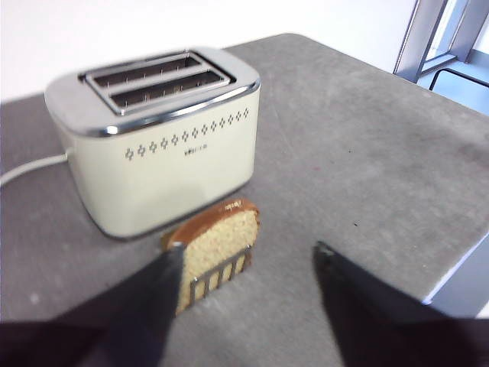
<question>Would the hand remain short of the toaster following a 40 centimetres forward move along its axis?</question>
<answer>nope</answer>
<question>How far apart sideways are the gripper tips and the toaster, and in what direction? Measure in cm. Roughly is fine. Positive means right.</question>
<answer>-10</answer>
